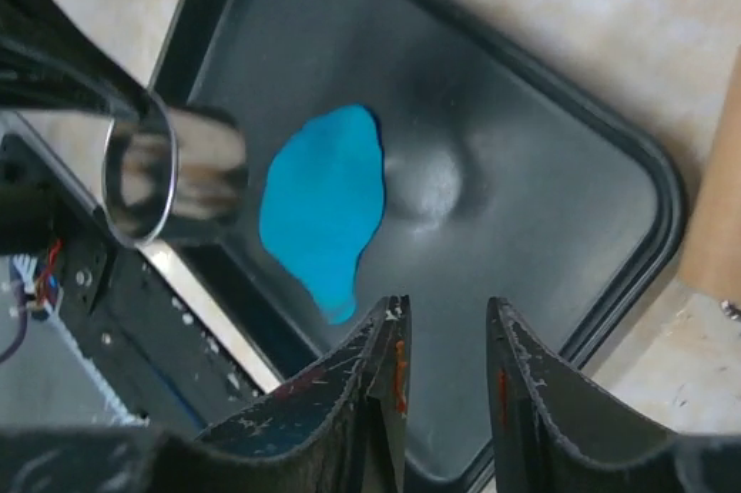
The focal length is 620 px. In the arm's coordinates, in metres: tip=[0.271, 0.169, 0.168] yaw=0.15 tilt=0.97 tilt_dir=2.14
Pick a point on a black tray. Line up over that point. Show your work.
Black tray: pixel (535, 218)
Going straight down, the gripper lands at: (622, 265)
Error right in the image ≈ -0.044 m
Error up in the image ≈ 0.021 m
Image right, in the arm's axes = (cos(yaw), sin(yaw)) = (cos(0.15), sin(0.15)) = (0.989, 0.149)
Image up, in the arm's axes = (-sin(yaw), cos(yaw)) = (-0.149, 0.989)
Move = error right * image right + error up * image up = -0.044 * (0.989, 0.149) + 0.021 * (-0.149, 0.989) = (-0.047, 0.014) m
Target = tip + move = (0.271, 0.169) + (-0.047, 0.014) = (0.224, 0.183) m
Distance to move = sqrt((-0.047)^2 + 0.014^2) = 0.049 m
Already lined up (within 0.02 m)? 0.049 >= 0.02, so no
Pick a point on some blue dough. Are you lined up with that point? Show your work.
Blue dough: pixel (325, 191)
Going straight down, the gripper lands at: (622, 265)
Error right in the image ≈ -0.182 m
Error up in the image ≈ 0.036 m
Image right, in the arm's axes = (cos(yaw), sin(yaw)) = (cos(0.15), sin(0.15)) = (0.989, 0.149)
Image up, in the arm's axes = (-sin(yaw), cos(yaw)) = (-0.149, 0.989)
Move = error right * image right + error up * image up = -0.182 * (0.989, 0.149) + 0.036 * (-0.149, 0.989) = (-0.185, 0.008) m
Target = tip + move = (0.271, 0.169) + (-0.185, 0.008) = (0.086, 0.177) m
Distance to move = sqrt((-0.185)^2 + 0.008^2) = 0.185 m
Lined up (within 0.02 m)? 0.185 >= 0.02, so no
